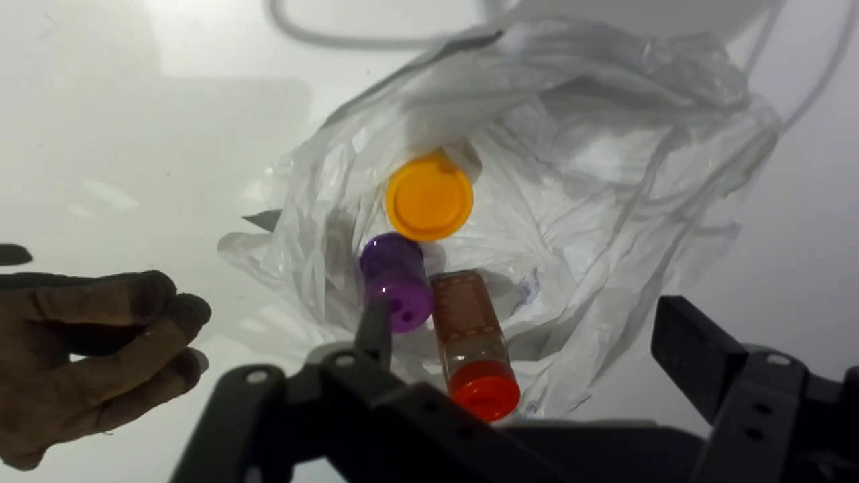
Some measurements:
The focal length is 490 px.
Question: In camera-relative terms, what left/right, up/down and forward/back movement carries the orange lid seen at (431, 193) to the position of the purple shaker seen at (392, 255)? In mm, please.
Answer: left by 26, then down by 36, then forward by 56

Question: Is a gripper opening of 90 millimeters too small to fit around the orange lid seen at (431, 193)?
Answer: no

